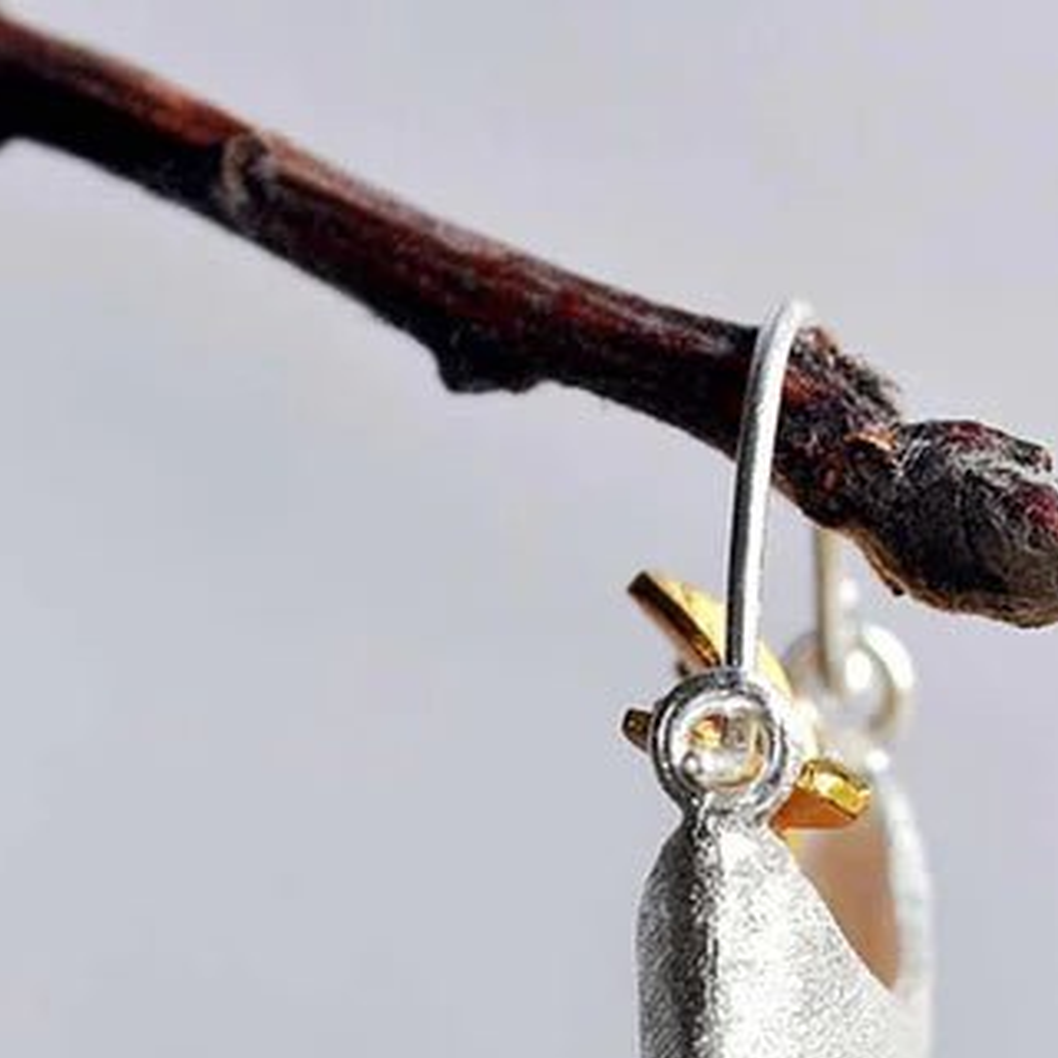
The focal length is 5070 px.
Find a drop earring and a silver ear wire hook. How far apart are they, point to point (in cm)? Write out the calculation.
Drop earring: at (785, 986), depth ~ 15.4 cm
Silver ear wire hook: at (755, 481), depth ~ 14.7 cm
Gap in the image plane ~ 1.5 cm
Depth gap = 15.4 - 14.7 = 0.7 cm
Total distance = sqrt(gap in the image plane**2 + depth gap**2) = sqrt(1.5**2 + 0.7**2) = 1.7 cm
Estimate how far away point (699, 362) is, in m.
0.15
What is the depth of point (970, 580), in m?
0.14
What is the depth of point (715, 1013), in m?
0.15
